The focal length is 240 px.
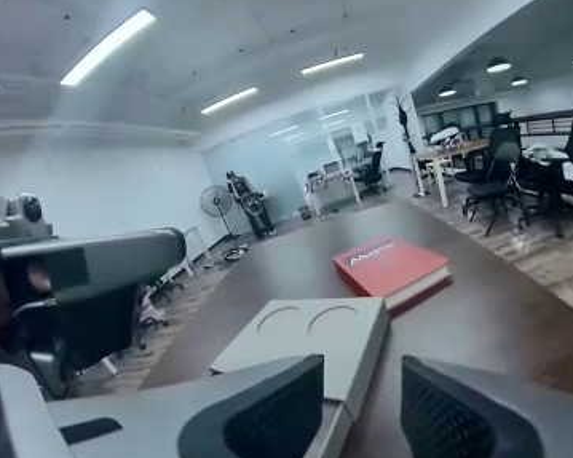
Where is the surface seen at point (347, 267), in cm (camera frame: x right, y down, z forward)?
(13.2, 8.5, 51.8)

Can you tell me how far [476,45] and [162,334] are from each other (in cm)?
521.1

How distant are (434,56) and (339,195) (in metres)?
3.29

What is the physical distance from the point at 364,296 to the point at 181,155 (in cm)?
593.9

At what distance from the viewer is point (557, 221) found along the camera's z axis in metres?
1.23

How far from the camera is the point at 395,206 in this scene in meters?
0.96

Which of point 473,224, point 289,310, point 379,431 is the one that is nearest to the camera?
point 379,431

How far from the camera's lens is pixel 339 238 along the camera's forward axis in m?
0.86

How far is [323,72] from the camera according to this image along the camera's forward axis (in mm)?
4651

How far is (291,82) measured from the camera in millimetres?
4860

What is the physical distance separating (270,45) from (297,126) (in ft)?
5.83

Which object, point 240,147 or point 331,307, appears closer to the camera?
point 331,307

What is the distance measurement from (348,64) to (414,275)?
18.099 ft

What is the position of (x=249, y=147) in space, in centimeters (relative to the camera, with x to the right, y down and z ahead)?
(-87.7, -184.2, 555.0)

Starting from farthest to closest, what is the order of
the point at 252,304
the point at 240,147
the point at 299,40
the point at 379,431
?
the point at 240,147
the point at 299,40
the point at 252,304
the point at 379,431

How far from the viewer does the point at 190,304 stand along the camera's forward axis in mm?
3090

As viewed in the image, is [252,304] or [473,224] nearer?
[252,304]

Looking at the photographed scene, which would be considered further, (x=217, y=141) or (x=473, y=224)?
(x=217, y=141)

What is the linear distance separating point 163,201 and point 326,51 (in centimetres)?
438.2

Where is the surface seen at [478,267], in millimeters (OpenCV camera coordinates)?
(355, 71, 354)

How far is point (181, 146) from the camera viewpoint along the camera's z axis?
555.5cm

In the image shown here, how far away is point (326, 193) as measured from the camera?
206.04 inches

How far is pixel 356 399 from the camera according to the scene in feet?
0.72
